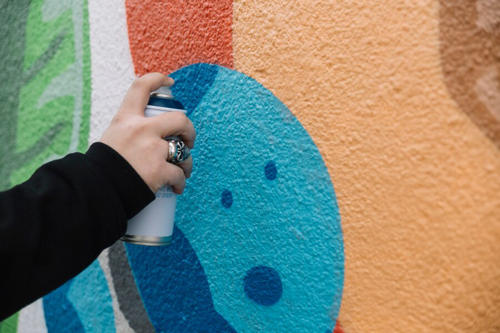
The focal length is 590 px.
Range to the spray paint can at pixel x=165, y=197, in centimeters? Approximately 73.6 cm
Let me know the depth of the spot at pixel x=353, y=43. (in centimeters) Approximately 68.9 cm
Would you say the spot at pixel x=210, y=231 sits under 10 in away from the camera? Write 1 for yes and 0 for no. 0
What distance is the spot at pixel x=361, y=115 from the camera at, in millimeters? Approximately 685 mm
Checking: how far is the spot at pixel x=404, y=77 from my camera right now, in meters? Approximately 0.651 m
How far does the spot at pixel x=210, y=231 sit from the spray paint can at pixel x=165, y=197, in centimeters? Approximately 14.6 cm
